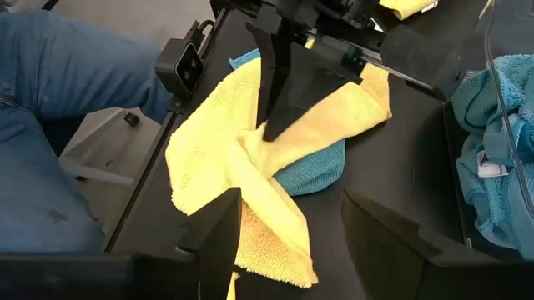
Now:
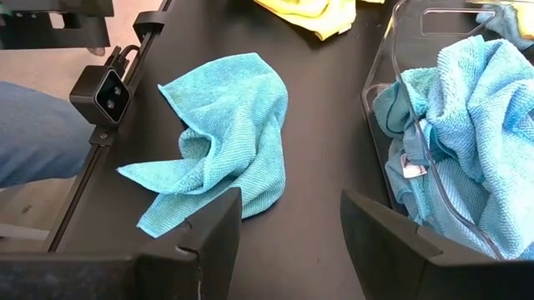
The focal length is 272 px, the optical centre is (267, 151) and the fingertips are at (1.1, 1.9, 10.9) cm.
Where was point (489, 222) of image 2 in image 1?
out of view
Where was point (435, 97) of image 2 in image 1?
[532, 90]
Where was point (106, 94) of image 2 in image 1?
[184, 66]
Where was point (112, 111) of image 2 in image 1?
[187, 82]
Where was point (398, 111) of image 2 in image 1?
[483, 102]
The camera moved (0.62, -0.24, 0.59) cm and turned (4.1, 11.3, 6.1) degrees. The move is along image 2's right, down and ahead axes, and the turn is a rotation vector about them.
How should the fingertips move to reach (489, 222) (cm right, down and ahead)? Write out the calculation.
Match in image 1: out of view, so can't triangulate
Depth ≈ 18.8 cm
Right of the camera ≈ 15.6 cm
Down from the camera ≈ 5.0 cm
Offset = (right, down, depth) - fingertips = (15.6, 5.0, 18.8) - (1.1, 1.9, 10.9) = (14.5, 3.1, 7.9) cm
Is that point where the fingertips would close? no
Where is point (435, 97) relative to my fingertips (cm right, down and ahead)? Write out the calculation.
Match in image 1: (532, 90)
Lens distortion: small
With the camera's turn undone = (532, 90) rotated by (-4.1, -11.3, -6.1) degrees = (435, 97)
Shift in x = 435 - 435 = 0 px, too small to triangulate
Depth ≈ 21.8 cm
Right of the camera ≈ 13.6 cm
Down from the camera ≈ -4.4 cm
Offset = (right, down, depth) - fingertips = (13.6, -4.4, 21.8) - (1.1, 1.9, 10.9) = (12.5, -6.3, 10.9) cm
Is that point where the fingertips would close? no
